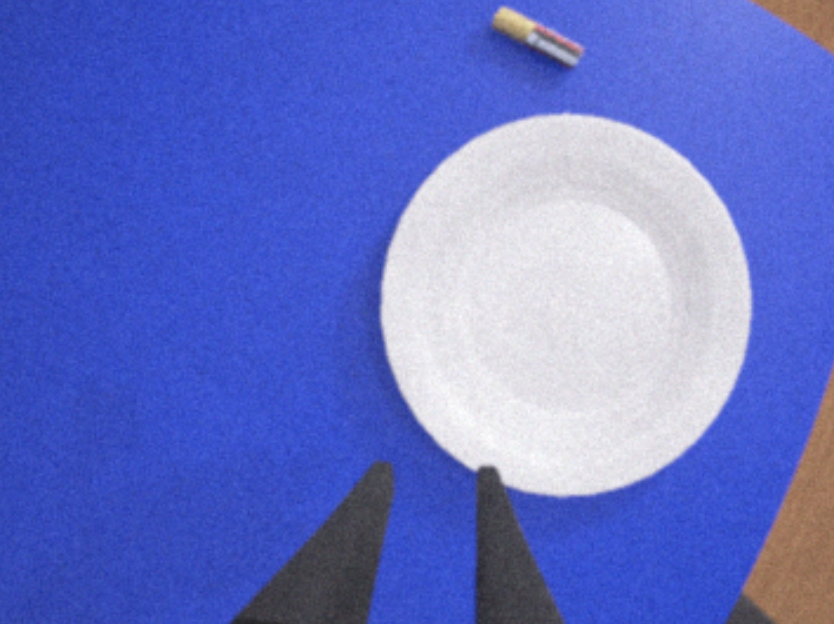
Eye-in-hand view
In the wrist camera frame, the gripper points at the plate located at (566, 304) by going up.
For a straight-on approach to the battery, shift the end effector 4.4 centimeters to the right and 16.6 centimeters up.
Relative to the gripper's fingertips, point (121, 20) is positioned 20.9 centimeters to the left, 21.0 centimeters up and 15.5 centimeters forward.
